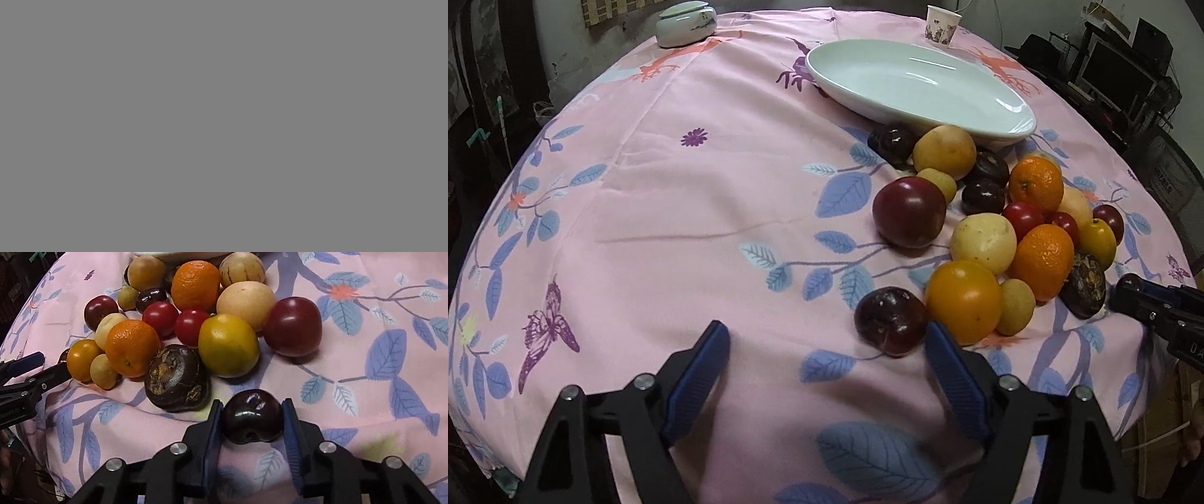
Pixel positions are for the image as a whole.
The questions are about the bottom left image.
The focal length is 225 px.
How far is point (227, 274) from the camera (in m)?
0.18
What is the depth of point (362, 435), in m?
0.10
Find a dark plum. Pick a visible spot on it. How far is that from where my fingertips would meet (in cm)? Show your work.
Where the fingertips would meet: at (255, 411), depth: about 12.9 cm
Dark plum: at (251, 415), depth: about 10.6 cm
Forward = object depth - fingertip depth = 10.6 - 12.9 = -2.3 cm
Right of the fingertips: about -0.2 cm
Down from the fingertips: about -0.4 cm
Distance = sqrt(forward^2 + right^2 + down^2) = sqrt((-2.3)^2 + (-0.2)^2 + (-0.4)^2) = 2.3 cm
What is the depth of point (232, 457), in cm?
10.1
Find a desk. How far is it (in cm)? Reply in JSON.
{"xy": [421, 264], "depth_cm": 18.3}
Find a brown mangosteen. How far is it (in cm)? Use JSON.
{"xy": [177, 383], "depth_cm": 13.0}
